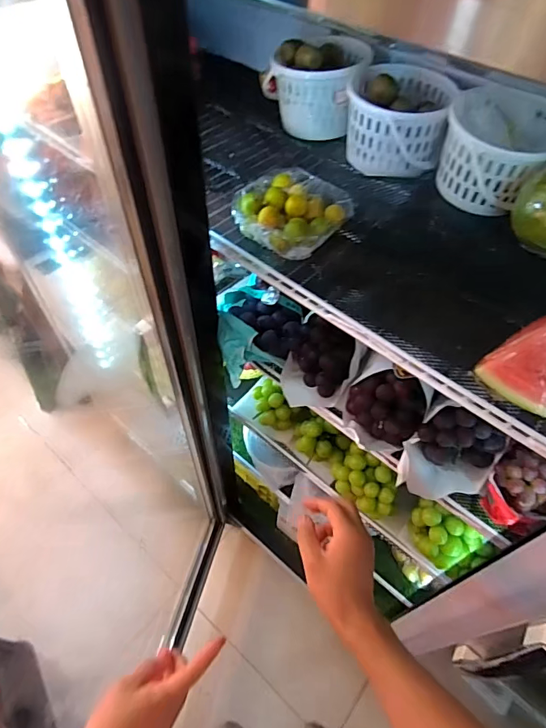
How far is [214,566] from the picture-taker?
4.802ft

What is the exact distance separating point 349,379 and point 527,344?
0.293 meters

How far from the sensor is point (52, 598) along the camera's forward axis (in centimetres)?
155.6

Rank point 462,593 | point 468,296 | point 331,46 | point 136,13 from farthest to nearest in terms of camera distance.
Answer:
point 331,46 > point 462,593 > point 468,296 > point 136,13

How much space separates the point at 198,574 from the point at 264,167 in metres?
1.164

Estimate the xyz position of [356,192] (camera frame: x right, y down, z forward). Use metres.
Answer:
(0.141, -0.292, 0.743)

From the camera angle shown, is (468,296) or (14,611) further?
(14,611)

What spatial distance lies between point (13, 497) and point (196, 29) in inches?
63.37

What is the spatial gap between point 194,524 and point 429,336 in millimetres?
1146

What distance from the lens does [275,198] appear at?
2.055 feet

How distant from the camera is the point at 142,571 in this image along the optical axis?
1.517 m

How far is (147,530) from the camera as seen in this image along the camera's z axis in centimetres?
154.7

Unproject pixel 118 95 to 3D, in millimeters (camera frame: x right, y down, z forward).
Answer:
(-144, -251, 408)

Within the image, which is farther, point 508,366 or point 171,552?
point 171,552

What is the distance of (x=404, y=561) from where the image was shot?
3.379 feet

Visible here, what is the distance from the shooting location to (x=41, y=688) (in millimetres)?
1303

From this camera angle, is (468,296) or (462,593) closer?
(468,296)

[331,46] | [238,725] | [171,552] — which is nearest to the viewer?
[331,46]

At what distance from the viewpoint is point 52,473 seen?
1674 millimetres

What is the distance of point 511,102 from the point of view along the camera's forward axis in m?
0.697

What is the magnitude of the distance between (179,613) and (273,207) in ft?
3.855

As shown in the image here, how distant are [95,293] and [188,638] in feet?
3.396

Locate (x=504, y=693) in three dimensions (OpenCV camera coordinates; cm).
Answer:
(52.3, 74.1, 101.6)
